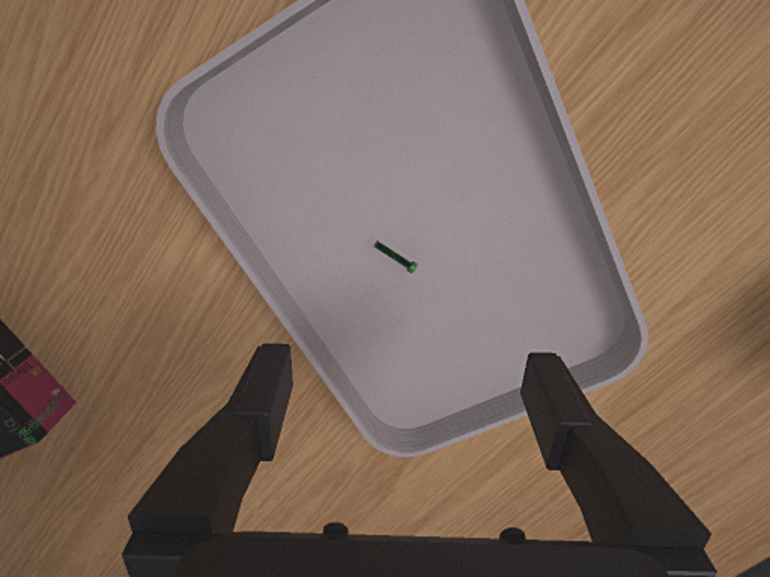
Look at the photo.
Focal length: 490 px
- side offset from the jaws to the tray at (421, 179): right by 0.01 meters
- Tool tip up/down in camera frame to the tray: up
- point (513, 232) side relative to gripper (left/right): right
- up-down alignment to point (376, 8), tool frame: up by 0.11 meters
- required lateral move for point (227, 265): left
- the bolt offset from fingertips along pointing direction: 0.10 meters
